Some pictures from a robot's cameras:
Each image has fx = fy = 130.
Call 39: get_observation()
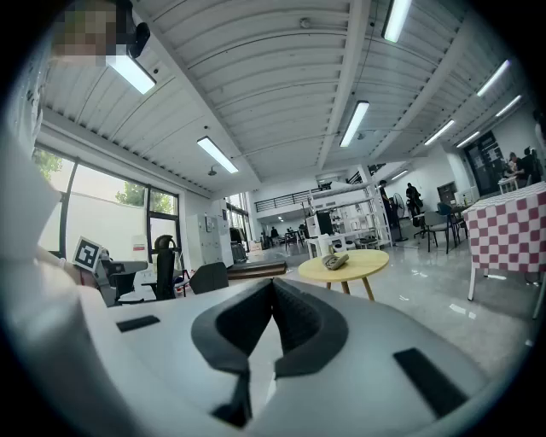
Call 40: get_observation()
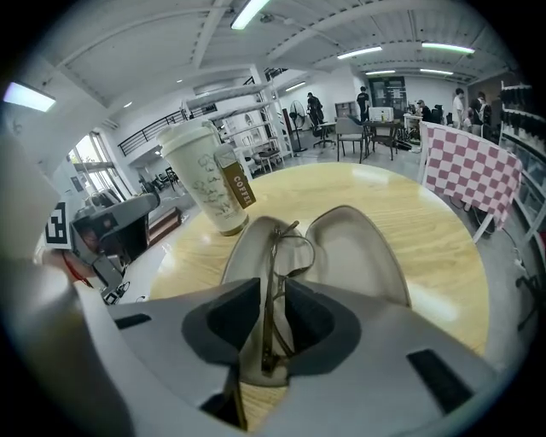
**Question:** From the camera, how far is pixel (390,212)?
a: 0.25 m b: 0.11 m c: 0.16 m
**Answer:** c

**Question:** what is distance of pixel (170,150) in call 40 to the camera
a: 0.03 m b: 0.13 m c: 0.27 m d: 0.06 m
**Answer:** b

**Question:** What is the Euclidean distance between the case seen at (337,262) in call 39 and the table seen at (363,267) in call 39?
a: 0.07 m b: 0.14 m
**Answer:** b

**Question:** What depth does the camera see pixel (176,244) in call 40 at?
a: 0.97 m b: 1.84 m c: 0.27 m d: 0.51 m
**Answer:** c

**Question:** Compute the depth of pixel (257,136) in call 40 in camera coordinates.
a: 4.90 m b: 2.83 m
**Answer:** a

